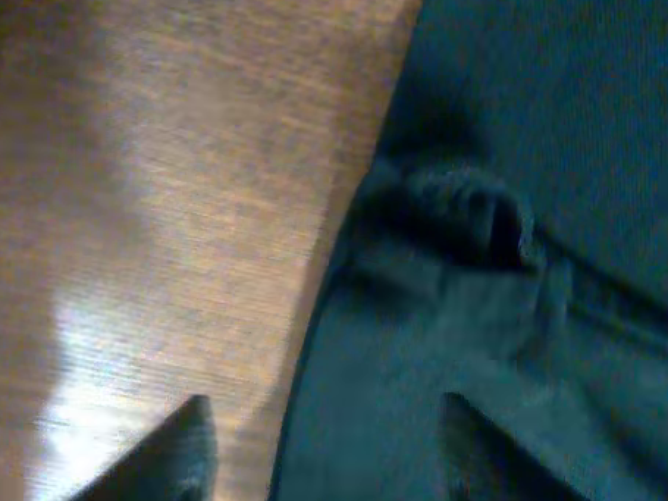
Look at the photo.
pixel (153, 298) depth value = 0.125 metres
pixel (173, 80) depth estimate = 0.103 metres
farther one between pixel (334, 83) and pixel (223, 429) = pixel (223, 429)
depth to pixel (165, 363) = 0.133 metres
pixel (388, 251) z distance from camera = 0.118 metres
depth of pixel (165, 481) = 0.067 metres
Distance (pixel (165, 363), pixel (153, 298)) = 0.021 metres
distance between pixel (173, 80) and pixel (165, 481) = 0.080 metres
